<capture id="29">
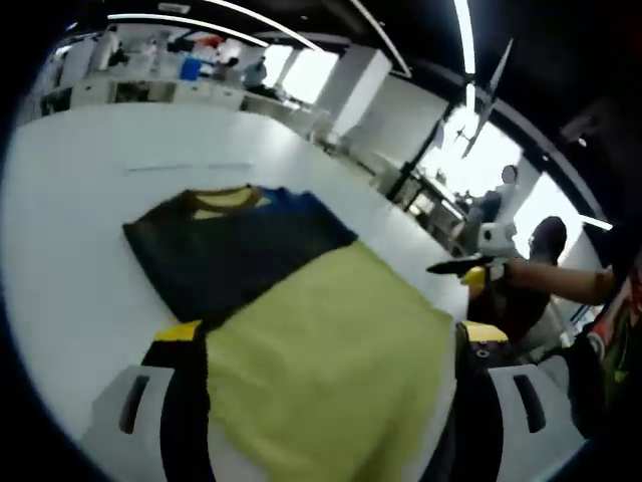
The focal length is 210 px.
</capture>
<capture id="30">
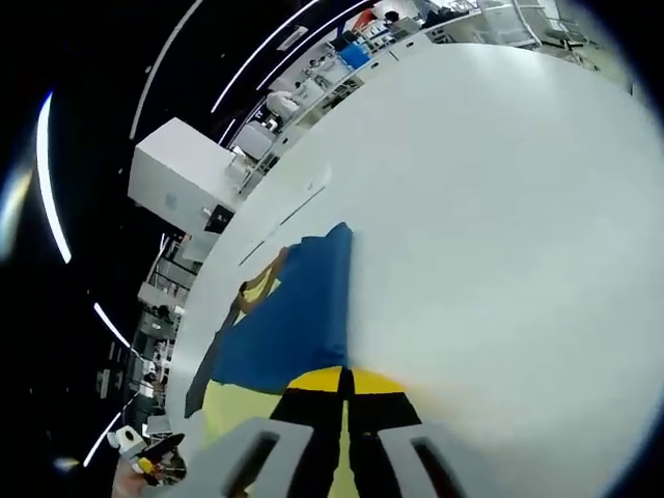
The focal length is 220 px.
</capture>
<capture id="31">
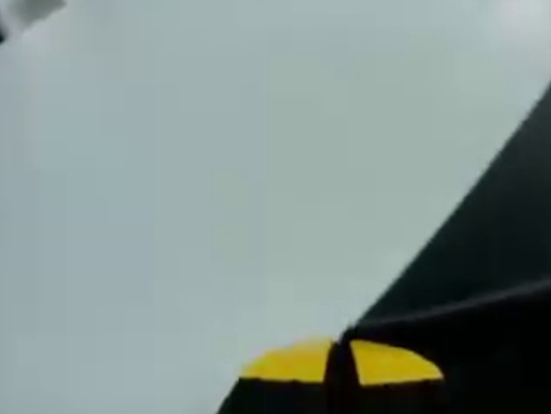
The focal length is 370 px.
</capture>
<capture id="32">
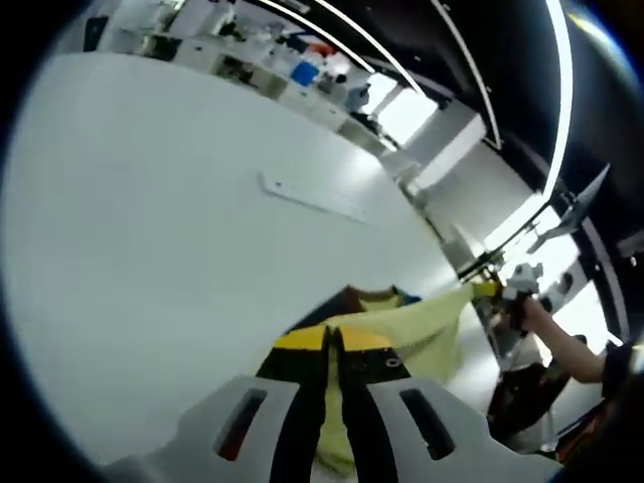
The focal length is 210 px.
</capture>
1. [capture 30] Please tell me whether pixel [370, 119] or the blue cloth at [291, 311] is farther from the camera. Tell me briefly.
Probably pixel [370, 119].
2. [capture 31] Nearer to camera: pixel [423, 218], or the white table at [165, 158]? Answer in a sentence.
That's pixel [423, 218].
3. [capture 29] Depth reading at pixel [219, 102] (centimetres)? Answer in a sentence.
I'd say 167.7 cm.
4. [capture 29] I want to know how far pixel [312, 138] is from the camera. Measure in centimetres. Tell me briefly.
Looks like 254.6 cm.
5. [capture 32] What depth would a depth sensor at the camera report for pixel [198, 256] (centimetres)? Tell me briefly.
Roughly 17.4 cm.
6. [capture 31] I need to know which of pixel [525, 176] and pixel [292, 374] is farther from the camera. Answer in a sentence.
Pixel [525, 176] is farther.
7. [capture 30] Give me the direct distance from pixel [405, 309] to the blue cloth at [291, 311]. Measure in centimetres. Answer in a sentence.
The distance is about 11.0 cm.
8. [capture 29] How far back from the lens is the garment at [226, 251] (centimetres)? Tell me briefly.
Estimated at 21.9 cm.
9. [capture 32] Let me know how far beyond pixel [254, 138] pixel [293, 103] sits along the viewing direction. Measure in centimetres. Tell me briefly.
Roughly 141.5 cm.
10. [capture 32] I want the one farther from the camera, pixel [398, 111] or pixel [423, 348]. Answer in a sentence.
Pixel [398, 111] is the farther one.
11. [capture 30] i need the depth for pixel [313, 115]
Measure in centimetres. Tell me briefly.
Around 226.5 cm.
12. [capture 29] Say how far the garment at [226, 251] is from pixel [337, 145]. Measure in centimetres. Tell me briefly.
Looks like 375.5 cm.
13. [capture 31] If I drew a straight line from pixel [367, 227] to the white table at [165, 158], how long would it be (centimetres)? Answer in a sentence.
The distance is about 12.8 cm.
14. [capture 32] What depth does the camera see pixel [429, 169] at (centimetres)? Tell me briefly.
Approximately 372.8 cm.
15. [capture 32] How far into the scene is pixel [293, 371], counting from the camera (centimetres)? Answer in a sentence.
The depth is 7.0 cm.
